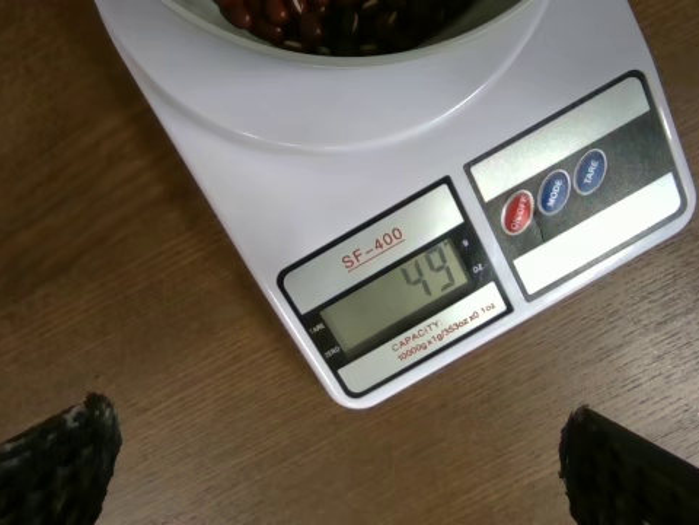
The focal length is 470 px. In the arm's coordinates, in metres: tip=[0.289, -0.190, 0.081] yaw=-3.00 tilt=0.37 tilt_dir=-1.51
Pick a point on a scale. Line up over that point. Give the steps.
Scale: pixel (437, 180)
Going straight down, the gripper lands at: (339, 341)
Gap right in the image ≈ 0.032 m
Gap up in the image ≈ 0.056 m
Image right, in the arm's axes = (cos(yaw), sin(yaw)) = (cos(-3.00), sin(-3.00)) = (-0.990, -0.141)
Image up, in the arm's axes = (-sin(yaw), cos(yaw)) = (0.141, -0.990)
Move = gap right · image right + gap up · image up = 0.032 · (-0.990, -0.141) + 0.056 · (0.141, -0.990) = (-0.024, -0.060) m
New position = tip + move = (0.289, -0.190) + (-0.024, -0.060) = (0.265, -0.250) m
Distance to move = √((-0.024)² + (-0.060)²) = 0.065 m
Lined up before the move (within 0.02 m)? 0.065 ≥ 0.02, so no
